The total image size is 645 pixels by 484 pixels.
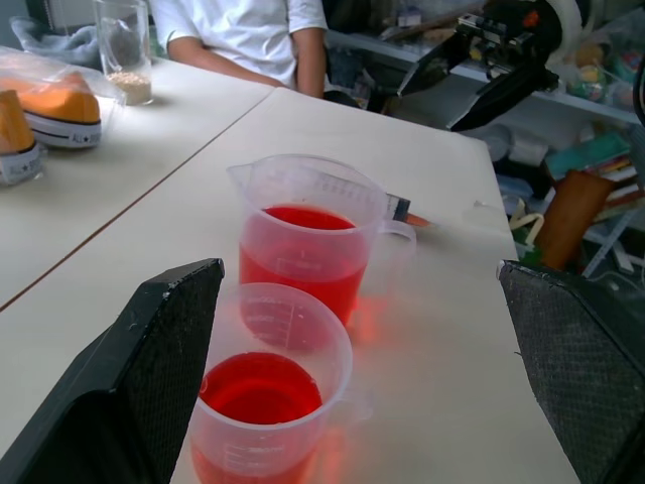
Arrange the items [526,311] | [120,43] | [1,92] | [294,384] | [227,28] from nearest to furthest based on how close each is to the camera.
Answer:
[526,311] → [294,384] → [1,92] → [120,43] → [227,28]

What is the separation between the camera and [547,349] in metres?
0.08

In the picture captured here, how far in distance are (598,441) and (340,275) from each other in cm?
18.4

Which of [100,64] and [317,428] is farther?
[100,64]

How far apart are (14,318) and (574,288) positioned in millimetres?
302

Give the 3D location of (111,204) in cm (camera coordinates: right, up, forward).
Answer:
(-19.1, 3.5, 35.6)

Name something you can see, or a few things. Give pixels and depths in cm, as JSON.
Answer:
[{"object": "small cup", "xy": [265, 389], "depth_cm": 20.6}]

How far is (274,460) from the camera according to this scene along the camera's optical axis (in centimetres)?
15.5

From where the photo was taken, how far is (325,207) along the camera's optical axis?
0.28 m

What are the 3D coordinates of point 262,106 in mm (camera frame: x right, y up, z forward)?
(-94, 214, 618)

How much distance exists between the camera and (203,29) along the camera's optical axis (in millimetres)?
929

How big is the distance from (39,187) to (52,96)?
89 mm

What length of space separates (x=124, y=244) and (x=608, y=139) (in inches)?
60.42

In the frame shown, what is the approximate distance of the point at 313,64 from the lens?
93.9cm

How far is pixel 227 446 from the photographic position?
0.15m

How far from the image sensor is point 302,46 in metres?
0.93

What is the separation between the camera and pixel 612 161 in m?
1.28

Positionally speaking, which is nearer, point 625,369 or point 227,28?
point 625,369
